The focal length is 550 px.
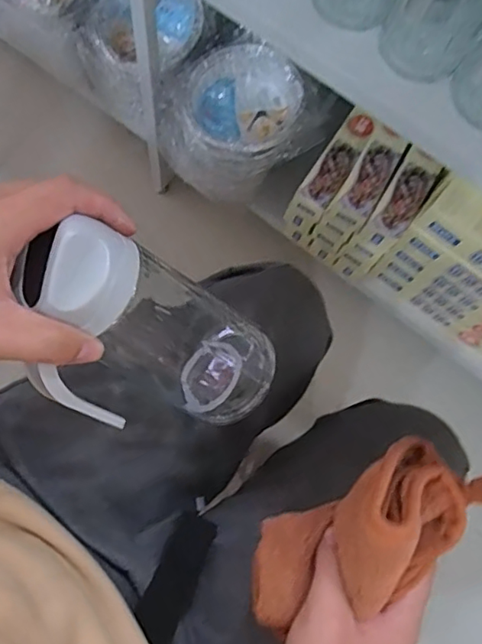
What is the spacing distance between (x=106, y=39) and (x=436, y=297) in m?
0.578

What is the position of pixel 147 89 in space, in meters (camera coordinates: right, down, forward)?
(-0.125, -0.307, 0.740)

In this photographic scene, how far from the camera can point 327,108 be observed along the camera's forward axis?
2.924 feet

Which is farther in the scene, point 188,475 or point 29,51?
point 29,51

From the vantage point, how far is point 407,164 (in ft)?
2.320

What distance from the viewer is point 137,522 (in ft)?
1.490

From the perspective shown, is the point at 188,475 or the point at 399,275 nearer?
the point at 188,475

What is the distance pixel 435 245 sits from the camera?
68.7 centimetres

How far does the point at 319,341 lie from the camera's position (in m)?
0.501

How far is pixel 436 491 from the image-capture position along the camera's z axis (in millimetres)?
306

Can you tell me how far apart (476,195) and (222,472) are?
0.419 metres

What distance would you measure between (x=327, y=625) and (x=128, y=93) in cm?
71.4

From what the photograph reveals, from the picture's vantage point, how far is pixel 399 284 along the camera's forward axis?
82.2cm

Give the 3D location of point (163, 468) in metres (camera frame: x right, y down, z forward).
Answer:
(-0.064, 0.121, 0.449)

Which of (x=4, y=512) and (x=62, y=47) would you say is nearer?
(x=4, y=512)

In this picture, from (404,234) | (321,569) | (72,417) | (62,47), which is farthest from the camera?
(62,47)

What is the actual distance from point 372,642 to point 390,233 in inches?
19.27

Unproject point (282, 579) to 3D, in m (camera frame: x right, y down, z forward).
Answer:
(0.024, 0.153, 0.326)

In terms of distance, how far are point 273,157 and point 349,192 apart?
114 millimetres

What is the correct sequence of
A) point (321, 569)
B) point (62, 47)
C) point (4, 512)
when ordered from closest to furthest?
point (321, 569)
point (4, 512)
point (62, 47)

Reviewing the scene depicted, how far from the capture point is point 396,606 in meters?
0.319

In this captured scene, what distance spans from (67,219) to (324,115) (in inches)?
27.87

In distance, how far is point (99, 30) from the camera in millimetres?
763
